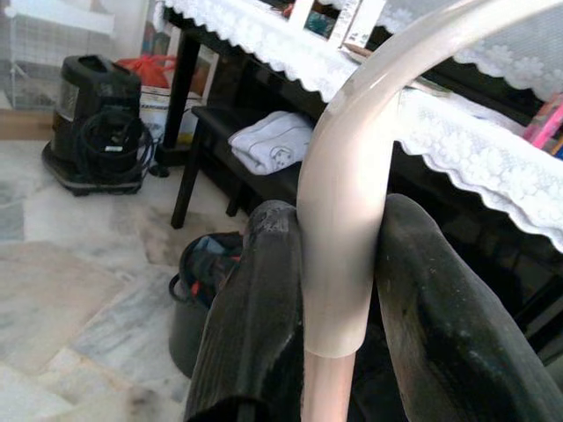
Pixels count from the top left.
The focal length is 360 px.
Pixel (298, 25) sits 931 mm from the camera.
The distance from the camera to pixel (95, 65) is 1118 mm.
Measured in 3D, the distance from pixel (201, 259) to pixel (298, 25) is 652 mm.
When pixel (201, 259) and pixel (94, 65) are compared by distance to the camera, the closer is pixel (201, 259).
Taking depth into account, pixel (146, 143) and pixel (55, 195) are 325 mm apart.
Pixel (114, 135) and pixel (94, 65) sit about 246 mm from each other.
